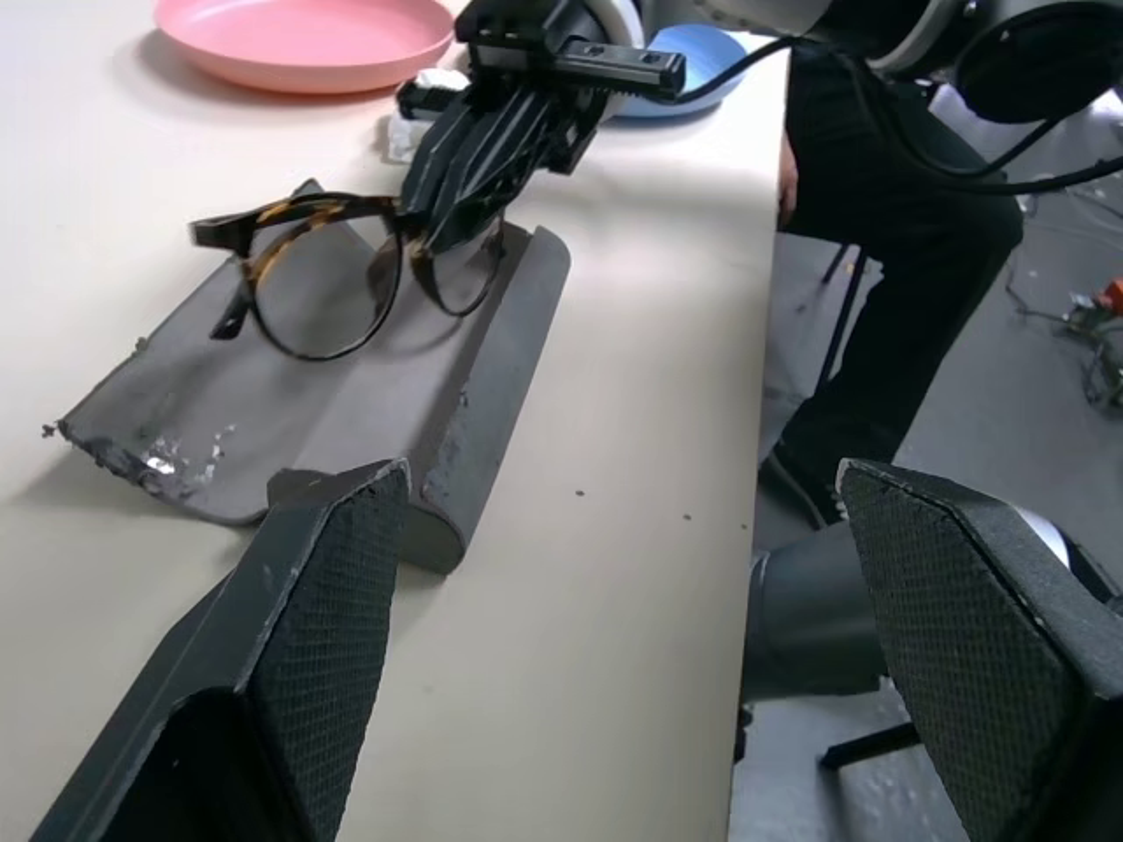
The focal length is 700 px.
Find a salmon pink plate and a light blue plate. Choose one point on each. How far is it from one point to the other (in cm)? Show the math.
Salmon pink plate: pixel (344, 34), depth ≈ 50.6 cm
Light blue plate: pixel (708, 48), depth ≈ 55.6 cm
Offset in the image plane ≈ 27.9 cm
Depth offset = 55.6 - 50.6 = 5.0 cm
Distance = sqrt(offset in the image plane^2 + depth offset^2) = sqrt(27.9^2 + 5.0^2) = 28.3 cm
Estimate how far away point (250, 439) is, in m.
0.225
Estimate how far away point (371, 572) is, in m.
0.086
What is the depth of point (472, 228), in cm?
26.9
